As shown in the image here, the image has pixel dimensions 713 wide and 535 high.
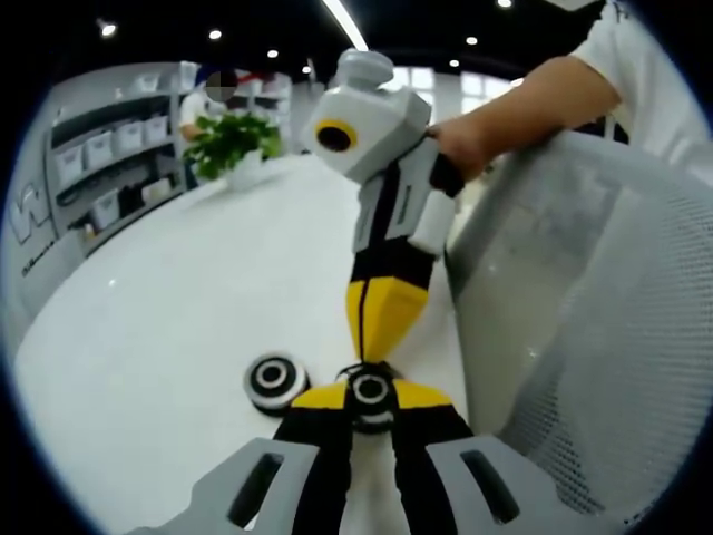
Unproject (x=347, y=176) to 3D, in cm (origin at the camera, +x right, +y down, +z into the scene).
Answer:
(-1.4, -7.3, 16.9)

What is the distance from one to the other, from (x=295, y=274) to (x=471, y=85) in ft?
18.069

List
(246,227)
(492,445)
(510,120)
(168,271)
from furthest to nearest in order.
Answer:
(246,227)
(168,271)
(510,120)
(492,445)

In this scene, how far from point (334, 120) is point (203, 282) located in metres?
0.253

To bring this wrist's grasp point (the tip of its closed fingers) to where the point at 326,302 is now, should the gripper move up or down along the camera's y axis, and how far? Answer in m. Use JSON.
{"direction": "up", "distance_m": 0.032}

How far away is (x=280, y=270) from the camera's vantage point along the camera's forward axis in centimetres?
26.7

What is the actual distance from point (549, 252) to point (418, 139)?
4.97 inches

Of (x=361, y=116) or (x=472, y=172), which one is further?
(x=472, y=172)

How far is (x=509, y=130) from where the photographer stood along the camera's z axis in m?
0.158

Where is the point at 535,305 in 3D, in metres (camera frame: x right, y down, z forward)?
(0.124, 0.024, 0.140)

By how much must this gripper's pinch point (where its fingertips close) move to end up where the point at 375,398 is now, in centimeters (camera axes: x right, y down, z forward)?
(0.3, 1.0, 0.2)

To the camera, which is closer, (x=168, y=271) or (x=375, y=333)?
(x=375, y=333)

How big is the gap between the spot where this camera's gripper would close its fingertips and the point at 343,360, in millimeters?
51

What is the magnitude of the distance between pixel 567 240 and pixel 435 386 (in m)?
0.142

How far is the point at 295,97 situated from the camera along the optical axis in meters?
3.771

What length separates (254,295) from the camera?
0.228 metres

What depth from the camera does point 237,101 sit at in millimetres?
2288

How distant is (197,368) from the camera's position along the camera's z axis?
150mm

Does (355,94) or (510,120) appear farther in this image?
(510,120)

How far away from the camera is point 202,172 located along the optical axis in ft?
2.007

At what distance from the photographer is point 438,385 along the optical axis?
0.141 meters

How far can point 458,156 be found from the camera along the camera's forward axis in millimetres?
159

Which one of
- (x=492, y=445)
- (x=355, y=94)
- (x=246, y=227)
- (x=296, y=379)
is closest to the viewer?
(x=492, y=445)

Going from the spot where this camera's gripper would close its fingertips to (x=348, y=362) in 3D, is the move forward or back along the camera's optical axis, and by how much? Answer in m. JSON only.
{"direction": "forward", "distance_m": 0.046}

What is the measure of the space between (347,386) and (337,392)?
0.038 ft

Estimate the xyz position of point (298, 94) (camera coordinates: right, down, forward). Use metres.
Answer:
(-1.386, -3.711, 3.734)

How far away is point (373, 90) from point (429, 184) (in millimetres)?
71
